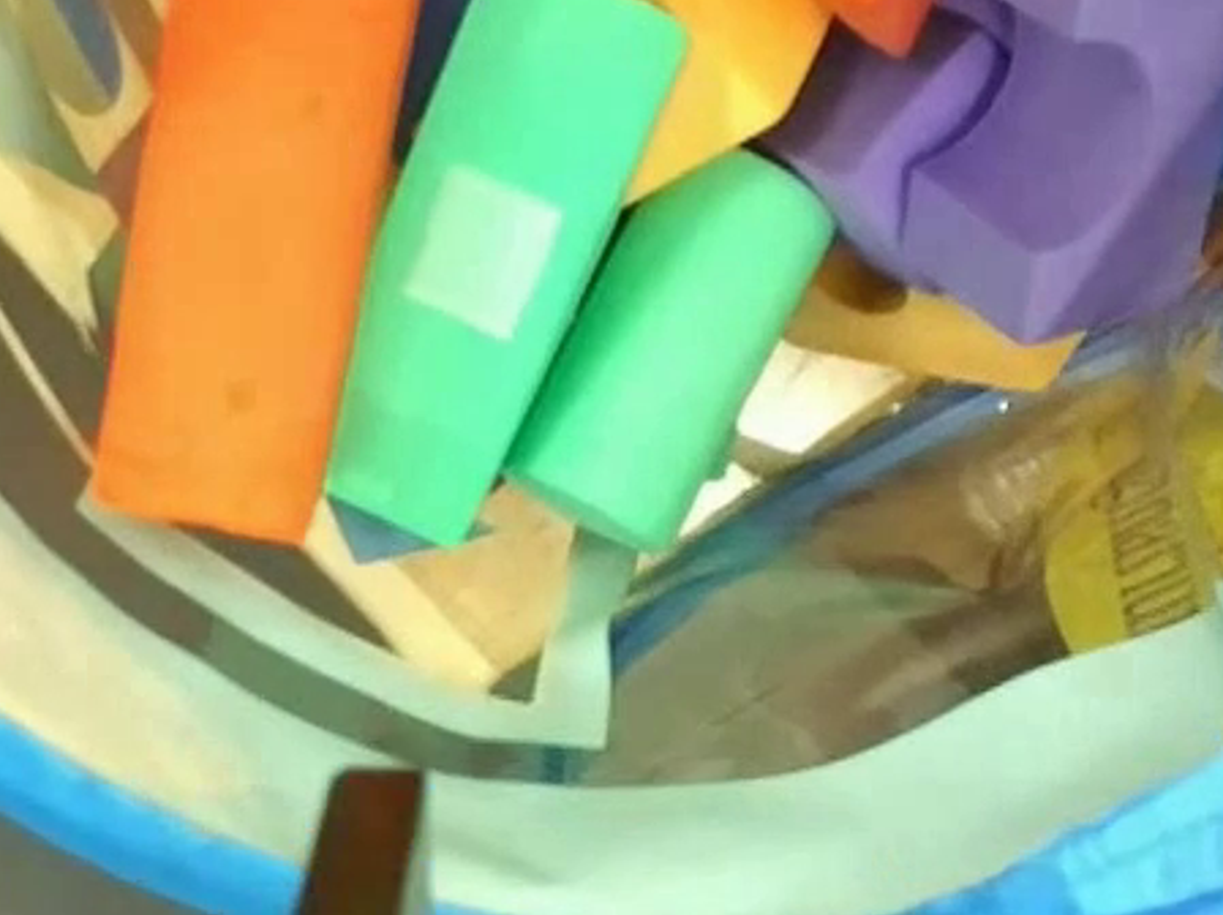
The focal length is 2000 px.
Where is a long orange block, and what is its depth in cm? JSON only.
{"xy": [292, 115], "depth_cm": 31.5}
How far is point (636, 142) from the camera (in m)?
0.34
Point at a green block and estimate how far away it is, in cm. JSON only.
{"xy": [513, 251], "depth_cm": 35.5}
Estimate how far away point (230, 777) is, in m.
0.34
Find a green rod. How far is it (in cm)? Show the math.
Pixel: (682, 347)
Endpoints: (580, 527), (769, 162)
Size in pixels = sqrt((769 - 580)^2 + (527 - 162)^2) = 411 px
True size ≈ 7.7 cm
Depth = focal length * true size / size in pixels = 2000 * 7.7 / 411 = 37.5 cm
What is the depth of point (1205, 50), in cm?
32.7
